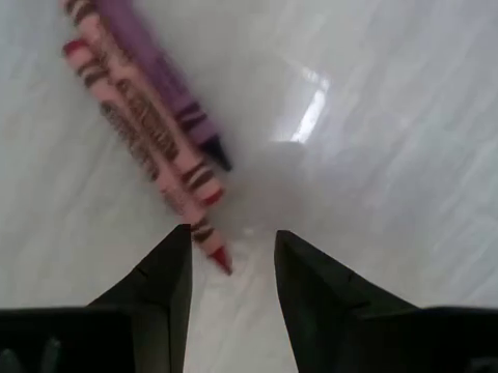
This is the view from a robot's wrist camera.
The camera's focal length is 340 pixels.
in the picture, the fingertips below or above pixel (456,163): below
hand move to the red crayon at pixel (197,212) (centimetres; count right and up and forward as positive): [-1, +1, +1]
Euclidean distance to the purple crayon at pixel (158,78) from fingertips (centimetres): 6
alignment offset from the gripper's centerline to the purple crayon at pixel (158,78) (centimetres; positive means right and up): [-2, +5]
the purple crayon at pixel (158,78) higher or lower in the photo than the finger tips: higher
